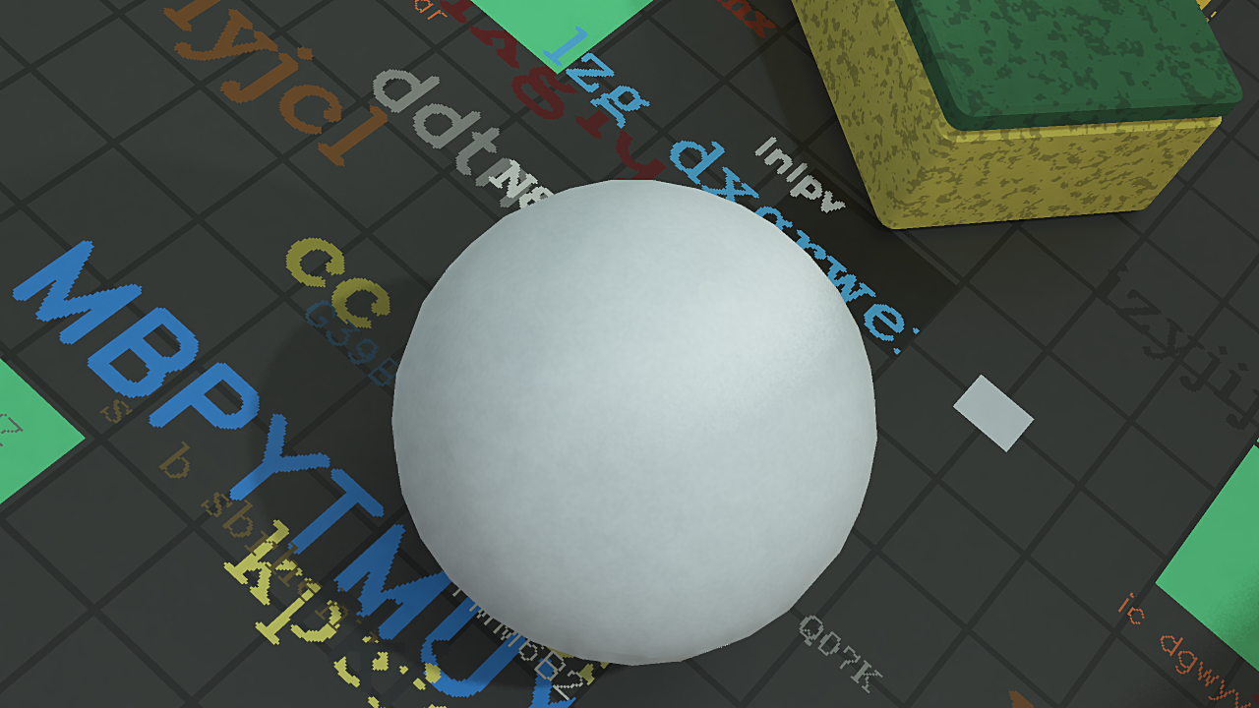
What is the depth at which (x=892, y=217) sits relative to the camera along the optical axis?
342 millimetres

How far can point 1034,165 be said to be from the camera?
33.8 centimetres

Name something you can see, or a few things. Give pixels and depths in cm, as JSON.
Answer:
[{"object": "ball", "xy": [634, 422], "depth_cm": 23.6}]

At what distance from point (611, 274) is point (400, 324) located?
0.073 m

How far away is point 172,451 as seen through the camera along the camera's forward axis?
0.932 feet

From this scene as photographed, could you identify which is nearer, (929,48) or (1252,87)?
(929,48)

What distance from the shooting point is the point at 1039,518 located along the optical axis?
1.060 feet

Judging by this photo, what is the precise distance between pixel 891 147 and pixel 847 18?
0.027 m

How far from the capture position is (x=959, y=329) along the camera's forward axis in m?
0.339

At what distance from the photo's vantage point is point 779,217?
34.1cm

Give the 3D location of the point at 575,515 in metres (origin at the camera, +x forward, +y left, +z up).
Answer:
(0.239, 0.007, -0.020)

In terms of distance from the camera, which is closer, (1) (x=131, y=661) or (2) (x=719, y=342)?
(2) (x=719, y=342)

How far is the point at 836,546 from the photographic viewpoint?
26.0cm

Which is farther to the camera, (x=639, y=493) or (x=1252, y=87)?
(x=1252, y=87)

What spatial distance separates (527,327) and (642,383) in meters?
0.017

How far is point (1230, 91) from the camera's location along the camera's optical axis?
13.29 inches

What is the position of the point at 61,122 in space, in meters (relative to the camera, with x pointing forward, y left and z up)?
(0.308, 0.090, 0.037)
